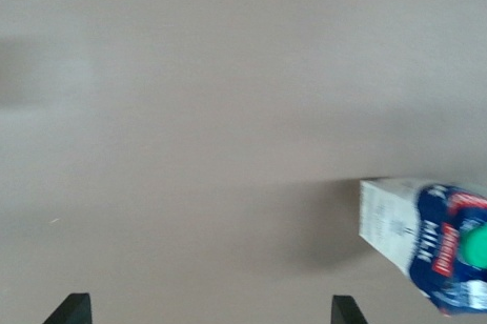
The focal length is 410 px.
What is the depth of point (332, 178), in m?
0.50
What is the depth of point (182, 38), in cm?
46.0
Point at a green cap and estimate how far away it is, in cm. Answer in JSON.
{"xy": [482, 245], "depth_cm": 32.6}
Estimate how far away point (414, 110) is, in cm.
49.0
